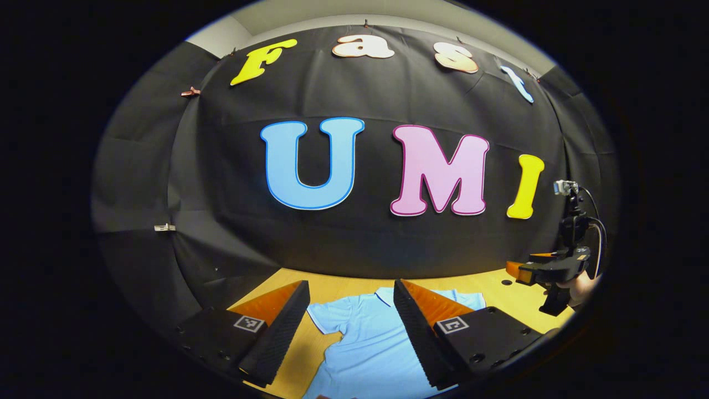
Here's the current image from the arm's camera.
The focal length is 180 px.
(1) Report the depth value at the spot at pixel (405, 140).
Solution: Approximately 48.0 cm.
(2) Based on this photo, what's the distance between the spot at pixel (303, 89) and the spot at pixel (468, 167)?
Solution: Approximately 60.8 cm.
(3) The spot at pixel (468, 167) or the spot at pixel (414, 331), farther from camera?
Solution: The spot at pixel (468, 167).
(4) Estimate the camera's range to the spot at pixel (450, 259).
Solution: Approximately 57.1 cm.
